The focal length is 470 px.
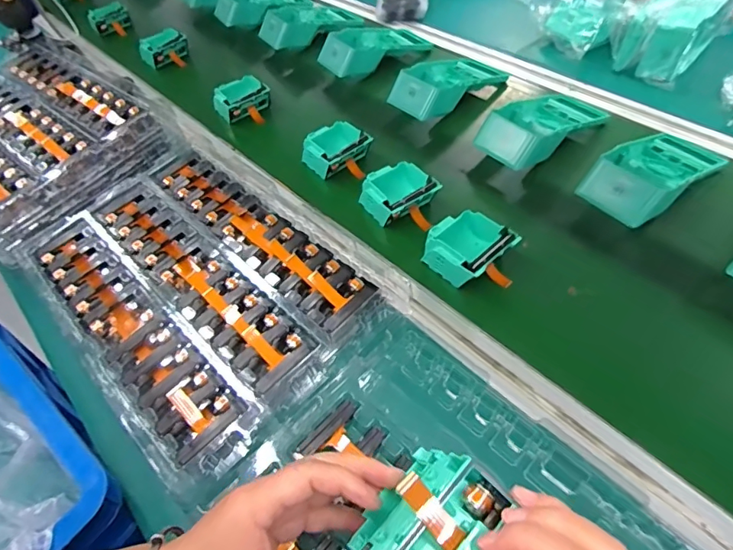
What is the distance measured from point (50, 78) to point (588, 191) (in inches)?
31.28

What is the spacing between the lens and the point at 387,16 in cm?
90.2

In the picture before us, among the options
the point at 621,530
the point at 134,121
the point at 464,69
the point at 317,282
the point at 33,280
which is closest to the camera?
the point at 621,530

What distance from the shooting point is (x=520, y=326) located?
1.769 feet

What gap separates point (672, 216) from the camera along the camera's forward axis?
0.57 meters

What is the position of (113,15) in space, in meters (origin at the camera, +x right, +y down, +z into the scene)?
(-0.531, -0.542, 0.947)

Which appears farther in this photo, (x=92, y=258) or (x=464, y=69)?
(x=464, y=69)

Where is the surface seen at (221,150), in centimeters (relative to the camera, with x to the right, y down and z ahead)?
(-19.4, -16.5, 61.3)

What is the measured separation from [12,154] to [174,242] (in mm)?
275

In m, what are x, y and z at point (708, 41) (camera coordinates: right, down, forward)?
(0.534, -0.365, 0.776)

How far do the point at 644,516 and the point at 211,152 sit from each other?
58.8 cm

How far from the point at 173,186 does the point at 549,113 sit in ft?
1.70

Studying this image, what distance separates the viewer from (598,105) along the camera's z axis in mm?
707

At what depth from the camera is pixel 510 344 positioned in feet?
1.78

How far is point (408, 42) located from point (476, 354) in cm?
60.9

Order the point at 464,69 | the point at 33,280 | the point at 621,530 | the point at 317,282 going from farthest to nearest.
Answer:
the point at 464,69, the point at 33,280, the point at 317,282, the point at 621,530

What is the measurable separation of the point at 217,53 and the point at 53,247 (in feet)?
2.16

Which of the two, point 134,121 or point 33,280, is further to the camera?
point 134,121

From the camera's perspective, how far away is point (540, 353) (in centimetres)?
53.9

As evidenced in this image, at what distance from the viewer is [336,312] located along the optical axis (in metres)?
0.45

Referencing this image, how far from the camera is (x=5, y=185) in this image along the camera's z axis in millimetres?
544

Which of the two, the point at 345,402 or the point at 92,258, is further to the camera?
the point at 92,258

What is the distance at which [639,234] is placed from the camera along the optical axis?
1.806 feet
